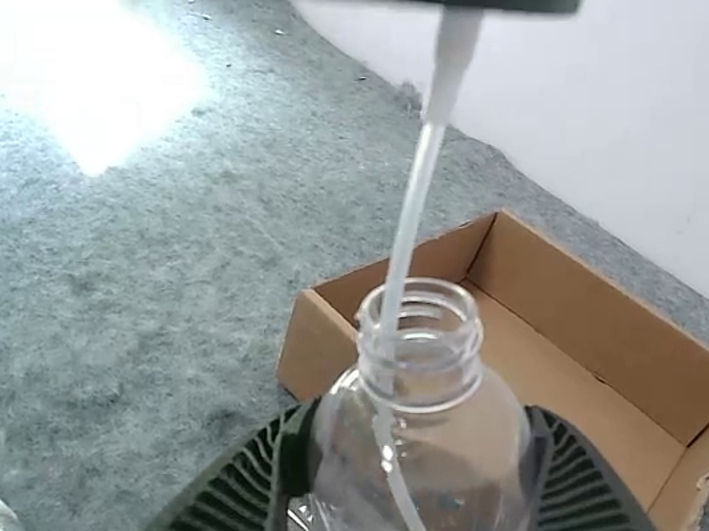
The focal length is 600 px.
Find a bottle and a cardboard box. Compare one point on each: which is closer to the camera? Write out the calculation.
Bottle: at (426, 450), depth ≈ 10.1 cm
Cardboard box: at (583, 351), depth ≈ 30.1 cm
Compare the depths: 10.1 < 30.1
Closer to the camera: bottle
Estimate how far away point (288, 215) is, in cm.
32.8
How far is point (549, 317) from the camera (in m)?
0.306
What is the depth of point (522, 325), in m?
0.313
